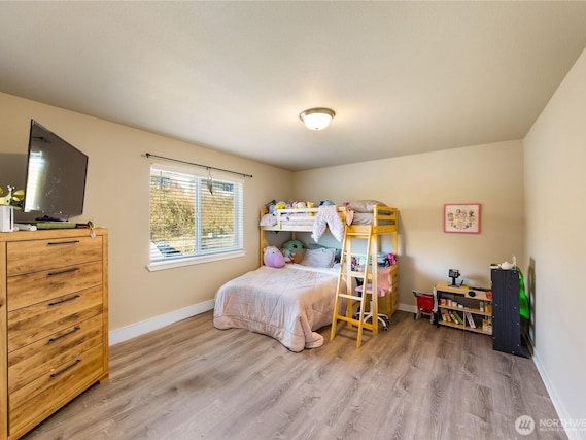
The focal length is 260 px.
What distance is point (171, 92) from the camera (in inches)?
76.2

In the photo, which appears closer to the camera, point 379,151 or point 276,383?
point 276,383

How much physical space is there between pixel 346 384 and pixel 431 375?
2.50ft

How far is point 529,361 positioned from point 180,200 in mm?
4055

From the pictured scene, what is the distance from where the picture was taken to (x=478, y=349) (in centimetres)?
272

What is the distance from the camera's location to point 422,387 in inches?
82.1

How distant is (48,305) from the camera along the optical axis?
1.61m

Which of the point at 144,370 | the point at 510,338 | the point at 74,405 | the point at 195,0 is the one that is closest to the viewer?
the point at 195,0

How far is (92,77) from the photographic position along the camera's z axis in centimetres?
172

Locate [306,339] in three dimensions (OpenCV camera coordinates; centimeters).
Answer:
(13, 125, 268)

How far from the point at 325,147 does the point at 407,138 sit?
38.9 inches

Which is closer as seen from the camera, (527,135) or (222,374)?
(222,374)

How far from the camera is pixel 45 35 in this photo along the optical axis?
4.31ft

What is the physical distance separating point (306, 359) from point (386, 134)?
100 inches

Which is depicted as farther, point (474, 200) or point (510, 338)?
point (474, 200)

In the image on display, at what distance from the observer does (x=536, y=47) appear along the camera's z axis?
1.53 meters

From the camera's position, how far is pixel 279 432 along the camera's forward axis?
1607mm

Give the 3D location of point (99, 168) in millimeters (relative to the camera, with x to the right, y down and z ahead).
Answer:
(-1958, -518, 2473)

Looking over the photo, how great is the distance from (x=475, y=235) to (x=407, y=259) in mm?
890

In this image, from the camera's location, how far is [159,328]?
2967mm

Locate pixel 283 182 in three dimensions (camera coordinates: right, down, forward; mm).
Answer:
(-199, -711, 4919)

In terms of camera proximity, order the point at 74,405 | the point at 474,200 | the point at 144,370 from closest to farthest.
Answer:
the point at 74,405 → the point at 144,370 → the point at 474,200

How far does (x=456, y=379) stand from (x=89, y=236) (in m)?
3.19
